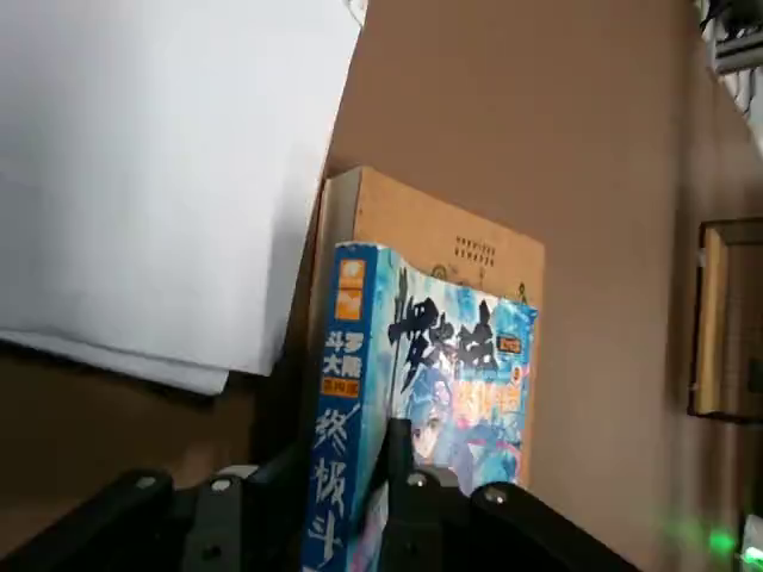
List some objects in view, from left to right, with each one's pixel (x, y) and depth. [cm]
- white paper sheet: [161, 161]; 14.4 cm
- white paper sheet: [188, 377]; 15.1 cm
- brown cardboard box: [445, 241]; 22.2 cm

